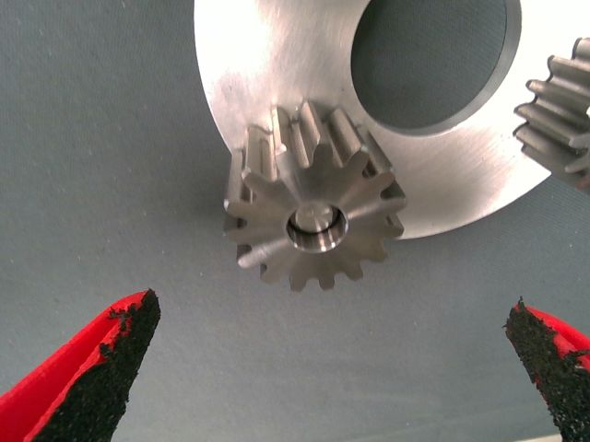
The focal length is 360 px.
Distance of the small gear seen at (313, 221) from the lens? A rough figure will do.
4 inches
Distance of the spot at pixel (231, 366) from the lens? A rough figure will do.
8 inches
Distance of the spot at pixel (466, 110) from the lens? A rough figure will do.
5 inches
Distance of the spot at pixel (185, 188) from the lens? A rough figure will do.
5 inches
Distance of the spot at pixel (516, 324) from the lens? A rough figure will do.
4 inches
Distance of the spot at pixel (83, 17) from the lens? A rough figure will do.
4 inches
